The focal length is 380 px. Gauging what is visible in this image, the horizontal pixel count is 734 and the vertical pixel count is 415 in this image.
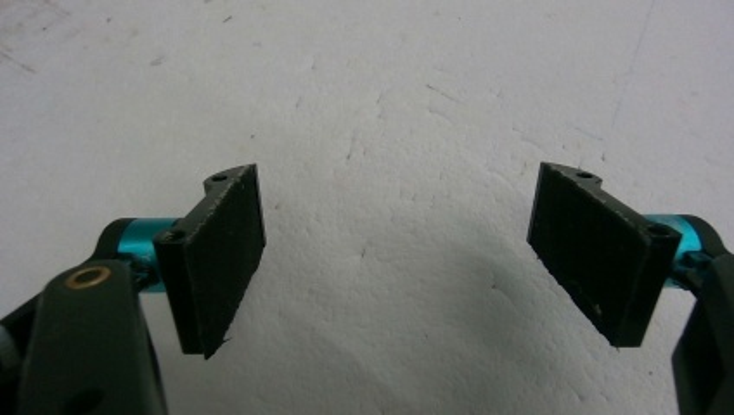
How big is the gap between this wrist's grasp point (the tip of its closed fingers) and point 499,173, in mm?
39

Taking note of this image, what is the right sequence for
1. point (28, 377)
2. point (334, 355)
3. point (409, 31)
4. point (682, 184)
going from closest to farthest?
point (28, 377)
point (334, 355)
point (682, 184)
point (409, 31)

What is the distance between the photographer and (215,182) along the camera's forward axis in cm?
8.5

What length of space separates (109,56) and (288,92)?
2.62 inches

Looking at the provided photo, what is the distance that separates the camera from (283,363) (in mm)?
91

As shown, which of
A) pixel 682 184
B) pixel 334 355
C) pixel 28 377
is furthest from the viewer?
pixel 682 184

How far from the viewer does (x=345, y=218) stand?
0.361ft

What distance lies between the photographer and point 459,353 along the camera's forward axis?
0.095 meters

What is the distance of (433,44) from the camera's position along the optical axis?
14.8 cm

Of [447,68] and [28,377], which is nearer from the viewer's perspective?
[28,377]

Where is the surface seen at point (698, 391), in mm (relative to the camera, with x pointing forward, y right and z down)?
(56, 50, 28)

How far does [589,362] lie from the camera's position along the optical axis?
0.095 m

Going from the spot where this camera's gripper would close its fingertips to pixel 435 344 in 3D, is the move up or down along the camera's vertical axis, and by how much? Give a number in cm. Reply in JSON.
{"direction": "down", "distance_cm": 2.8}

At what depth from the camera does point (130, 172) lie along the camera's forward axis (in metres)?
0.113

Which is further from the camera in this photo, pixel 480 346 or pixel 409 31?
pixel 409 31

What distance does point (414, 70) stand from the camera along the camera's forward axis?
0.460 ft

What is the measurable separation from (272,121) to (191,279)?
0.236 ft

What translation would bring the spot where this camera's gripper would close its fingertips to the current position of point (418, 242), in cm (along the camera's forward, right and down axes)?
(-0.4, 0.6, 0.4)

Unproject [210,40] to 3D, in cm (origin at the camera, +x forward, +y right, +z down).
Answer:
(14.1, -5.9, -6.3)

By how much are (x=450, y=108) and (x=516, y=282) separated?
0.064m

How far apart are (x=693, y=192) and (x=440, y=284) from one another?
92mm

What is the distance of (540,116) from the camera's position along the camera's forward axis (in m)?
0.133

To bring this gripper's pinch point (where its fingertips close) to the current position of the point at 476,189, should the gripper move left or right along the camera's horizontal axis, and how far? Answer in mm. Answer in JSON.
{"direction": "right", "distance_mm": 26}

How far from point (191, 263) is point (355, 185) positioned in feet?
0.195

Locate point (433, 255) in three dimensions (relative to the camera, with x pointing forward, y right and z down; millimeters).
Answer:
(107, 19, 14)

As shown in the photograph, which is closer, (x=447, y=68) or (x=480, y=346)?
(x=480, y=346)

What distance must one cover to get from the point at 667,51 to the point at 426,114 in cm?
11.1
